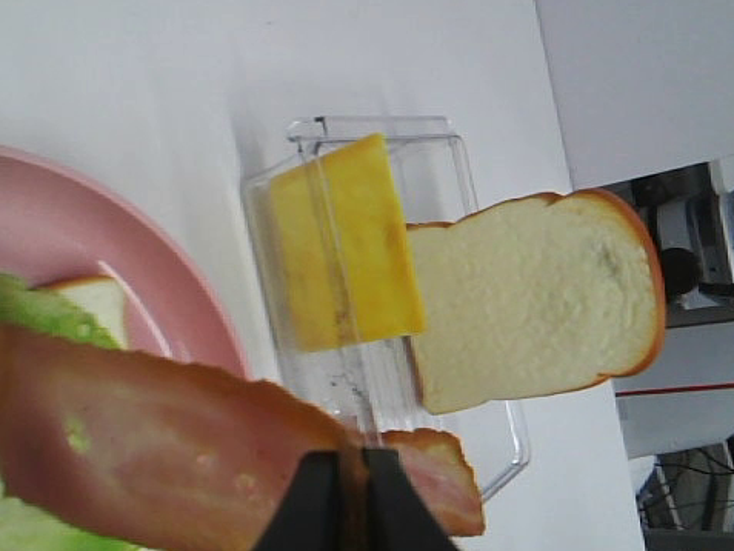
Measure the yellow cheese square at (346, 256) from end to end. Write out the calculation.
True size ~ 7.8 cm
Edge pixels: (326, 156), (363, 341)
Apparent size = sqrt((363 - 326)**2 + (341 - 156)**2) = 189 px
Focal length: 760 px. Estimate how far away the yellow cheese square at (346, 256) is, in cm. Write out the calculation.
Distance = focal length * true size / apparent size = 760 * 7.8 / 189 = 31.4 cm
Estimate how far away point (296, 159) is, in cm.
32.7
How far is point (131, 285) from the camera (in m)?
0.27
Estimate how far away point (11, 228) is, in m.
0.25
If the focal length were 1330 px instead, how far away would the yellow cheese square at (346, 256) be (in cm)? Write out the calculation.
Distance = focal length * true size / apparent size = 1330 * 7.8 / 189 = 54.9 cm
